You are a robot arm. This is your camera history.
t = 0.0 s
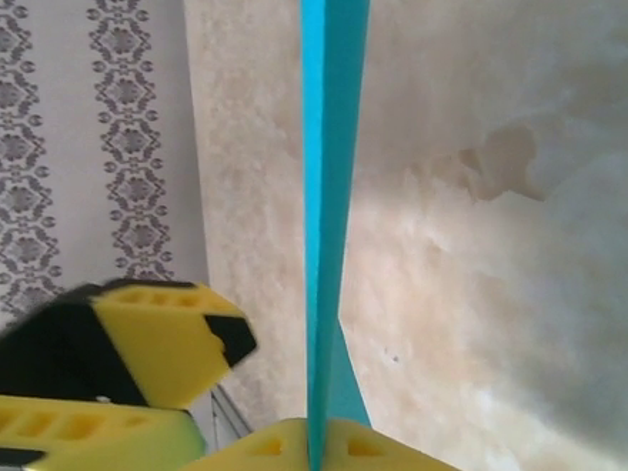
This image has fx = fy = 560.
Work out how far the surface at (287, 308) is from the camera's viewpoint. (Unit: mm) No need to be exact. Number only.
444
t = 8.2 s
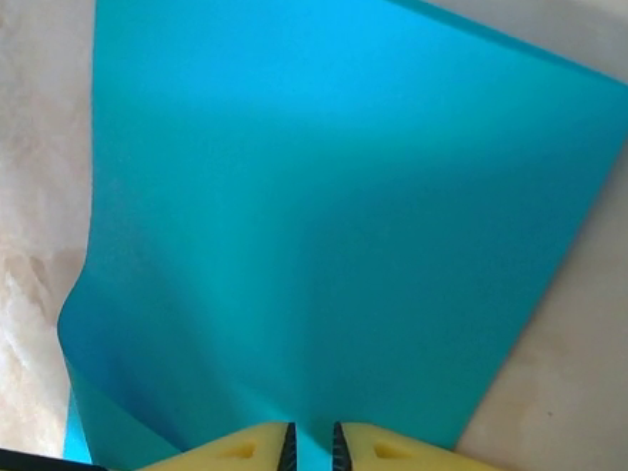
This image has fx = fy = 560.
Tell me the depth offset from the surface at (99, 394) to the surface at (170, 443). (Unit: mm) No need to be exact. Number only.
-20
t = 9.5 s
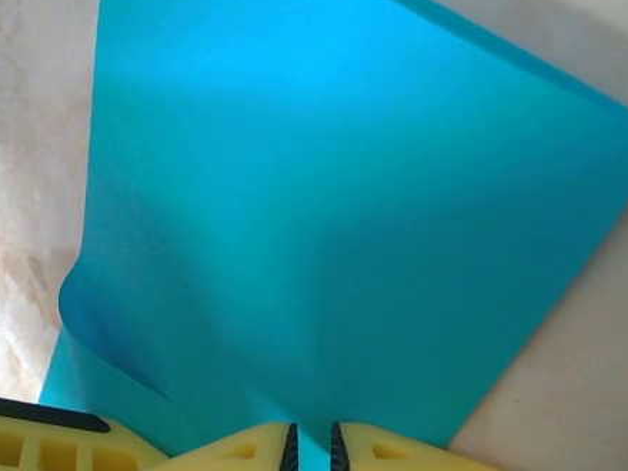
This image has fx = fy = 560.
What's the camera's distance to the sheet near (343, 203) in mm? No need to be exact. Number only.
82
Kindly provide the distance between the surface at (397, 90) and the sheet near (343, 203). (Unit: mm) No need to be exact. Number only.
18
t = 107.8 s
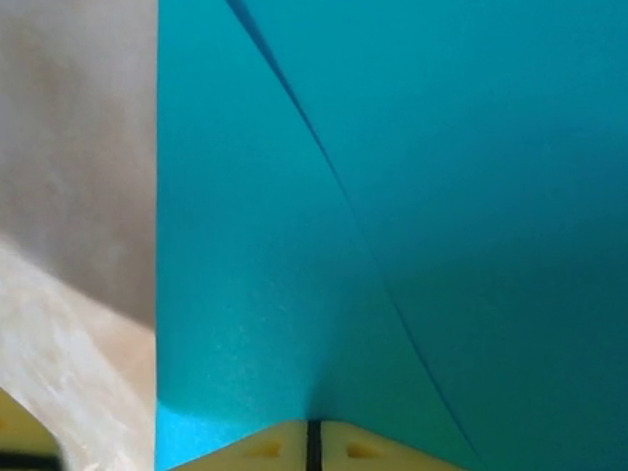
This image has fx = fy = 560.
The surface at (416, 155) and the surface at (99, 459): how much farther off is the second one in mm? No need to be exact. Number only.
85
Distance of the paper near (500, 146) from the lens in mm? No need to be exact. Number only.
62
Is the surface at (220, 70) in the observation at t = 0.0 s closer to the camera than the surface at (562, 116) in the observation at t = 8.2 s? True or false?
False
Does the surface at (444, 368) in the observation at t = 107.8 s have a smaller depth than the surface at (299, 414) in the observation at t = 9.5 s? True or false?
True
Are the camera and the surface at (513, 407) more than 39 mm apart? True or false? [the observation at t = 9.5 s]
True
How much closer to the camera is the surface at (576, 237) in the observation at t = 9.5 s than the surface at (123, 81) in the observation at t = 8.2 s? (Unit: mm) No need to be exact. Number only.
53
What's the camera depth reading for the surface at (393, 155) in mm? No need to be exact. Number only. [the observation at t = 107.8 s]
71
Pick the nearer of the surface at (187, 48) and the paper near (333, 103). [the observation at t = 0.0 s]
paper near (333, 103)
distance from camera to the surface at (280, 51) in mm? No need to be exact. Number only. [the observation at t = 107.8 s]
77
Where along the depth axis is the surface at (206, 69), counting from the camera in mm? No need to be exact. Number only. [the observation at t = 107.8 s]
86
